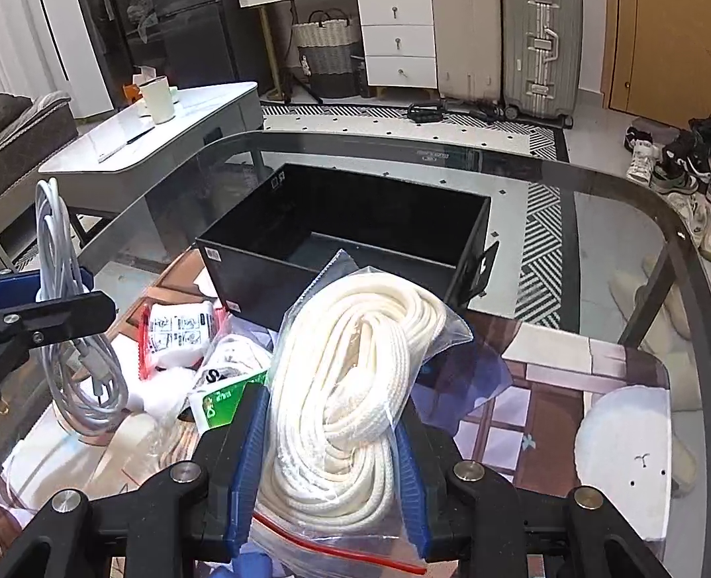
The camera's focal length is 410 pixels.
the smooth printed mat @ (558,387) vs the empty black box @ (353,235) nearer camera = The smooth printed mat
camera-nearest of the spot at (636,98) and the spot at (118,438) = The spot at (118,438)
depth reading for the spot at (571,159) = 134.3 cm
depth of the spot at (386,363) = 10.8 cm
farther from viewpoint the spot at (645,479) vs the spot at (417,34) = The spot at (417,34)
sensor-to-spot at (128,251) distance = 45.1 cm
